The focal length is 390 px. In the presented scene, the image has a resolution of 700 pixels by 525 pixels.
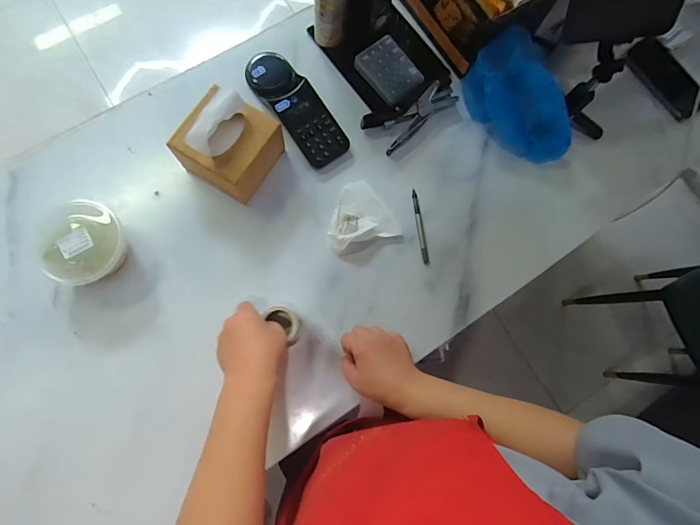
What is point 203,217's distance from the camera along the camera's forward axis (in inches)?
23.81

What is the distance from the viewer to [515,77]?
61.5cm

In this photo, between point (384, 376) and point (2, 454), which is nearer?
point (384, 376)

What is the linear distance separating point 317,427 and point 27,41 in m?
1.928

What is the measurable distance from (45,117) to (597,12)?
6.272 ft

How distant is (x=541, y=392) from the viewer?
1.400 m

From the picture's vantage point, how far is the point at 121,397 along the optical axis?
56.4 cm

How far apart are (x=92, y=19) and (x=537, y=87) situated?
6.039ft

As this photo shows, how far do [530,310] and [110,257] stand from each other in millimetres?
1248

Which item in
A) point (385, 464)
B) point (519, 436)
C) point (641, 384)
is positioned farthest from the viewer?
point (641, 384)

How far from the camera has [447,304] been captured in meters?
0.607

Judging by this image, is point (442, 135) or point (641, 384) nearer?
point (442, 135)

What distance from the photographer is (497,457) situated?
314 mm

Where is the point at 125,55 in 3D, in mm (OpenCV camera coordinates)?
(-934, -864, 1635)

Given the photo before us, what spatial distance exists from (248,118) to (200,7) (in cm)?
164.5

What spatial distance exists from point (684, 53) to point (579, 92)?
28.6 cm

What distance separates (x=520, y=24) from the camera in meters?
0.594

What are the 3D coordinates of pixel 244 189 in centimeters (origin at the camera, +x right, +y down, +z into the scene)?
(-15.9, -11.0, 59.1)

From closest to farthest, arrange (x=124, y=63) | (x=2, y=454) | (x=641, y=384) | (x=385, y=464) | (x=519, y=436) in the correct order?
(x=385, y=464)
(x=519, y=436)
(x=2, y=454)
(x=641, y=384)
(x=124, y=63)

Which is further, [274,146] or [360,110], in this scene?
[360,110]

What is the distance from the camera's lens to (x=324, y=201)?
2.046 feet

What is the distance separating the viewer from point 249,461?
1.243 feet

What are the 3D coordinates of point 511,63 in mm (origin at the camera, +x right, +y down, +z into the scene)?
(248, -306, 605)
